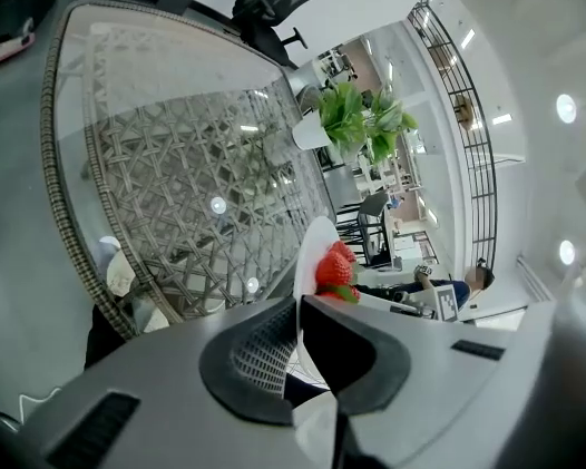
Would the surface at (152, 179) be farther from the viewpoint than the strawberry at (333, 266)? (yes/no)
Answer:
yes
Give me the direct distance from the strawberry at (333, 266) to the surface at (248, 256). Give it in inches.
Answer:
roughly 7 in
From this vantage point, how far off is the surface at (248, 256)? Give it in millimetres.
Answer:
Roughly 283 mm from the viewpoint.
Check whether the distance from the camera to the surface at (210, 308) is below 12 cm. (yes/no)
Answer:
no
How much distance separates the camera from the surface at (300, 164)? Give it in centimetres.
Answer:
Roughly 47 cm.
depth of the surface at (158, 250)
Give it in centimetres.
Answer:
Roughly 17 cm from the viewpoint.
